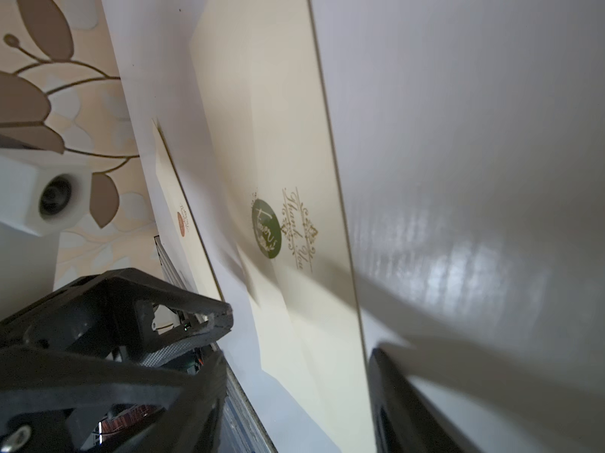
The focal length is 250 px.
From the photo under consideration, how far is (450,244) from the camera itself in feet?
0.217

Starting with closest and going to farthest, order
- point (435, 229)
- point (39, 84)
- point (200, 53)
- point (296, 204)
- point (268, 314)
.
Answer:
point (435, 229) < point (296, 204) < point (200, 53) < point (268, 314) < point (39, 84)

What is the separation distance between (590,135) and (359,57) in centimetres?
4.9

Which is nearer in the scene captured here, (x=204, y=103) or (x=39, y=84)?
(x=204, y=103)

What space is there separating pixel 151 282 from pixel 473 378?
0.597 ft

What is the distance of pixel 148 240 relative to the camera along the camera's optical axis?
0.628 m

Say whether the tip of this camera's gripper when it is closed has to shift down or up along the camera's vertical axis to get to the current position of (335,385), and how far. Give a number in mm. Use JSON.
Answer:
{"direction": "down", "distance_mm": 25}

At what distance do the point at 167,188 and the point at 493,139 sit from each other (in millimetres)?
362

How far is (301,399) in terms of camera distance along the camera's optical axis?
6.47 inches

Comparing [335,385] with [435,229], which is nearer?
[435,229]

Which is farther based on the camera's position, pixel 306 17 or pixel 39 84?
pixel 39 84

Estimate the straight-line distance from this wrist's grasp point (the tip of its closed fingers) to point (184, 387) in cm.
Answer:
3.8

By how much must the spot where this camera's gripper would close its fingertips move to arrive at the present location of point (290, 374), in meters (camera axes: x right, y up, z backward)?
(-0.006, -0.041, -0.071)

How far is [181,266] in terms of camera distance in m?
0.419

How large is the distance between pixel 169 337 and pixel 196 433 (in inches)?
5.02

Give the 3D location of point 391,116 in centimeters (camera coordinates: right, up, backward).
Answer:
(2.3, 2.6, -6.6)

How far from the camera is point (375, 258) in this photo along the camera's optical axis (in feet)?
0.281

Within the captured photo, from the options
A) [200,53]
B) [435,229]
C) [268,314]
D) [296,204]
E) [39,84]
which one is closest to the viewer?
[435,229]

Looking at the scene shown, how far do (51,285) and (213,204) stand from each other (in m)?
0.107

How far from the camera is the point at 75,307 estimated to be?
14.3cm

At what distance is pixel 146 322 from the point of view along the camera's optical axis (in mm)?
178

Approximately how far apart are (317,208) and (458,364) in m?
0.064

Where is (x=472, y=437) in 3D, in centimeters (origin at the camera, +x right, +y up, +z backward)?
(4.9, -5.7, -7.6)

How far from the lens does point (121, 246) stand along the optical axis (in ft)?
1.939

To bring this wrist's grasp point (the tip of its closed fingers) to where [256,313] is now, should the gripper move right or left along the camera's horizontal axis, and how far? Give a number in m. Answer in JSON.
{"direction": "left", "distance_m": 0.032}

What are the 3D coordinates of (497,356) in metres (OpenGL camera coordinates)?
(0.048, -0.030, -0.065)

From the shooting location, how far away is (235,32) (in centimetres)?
10.8
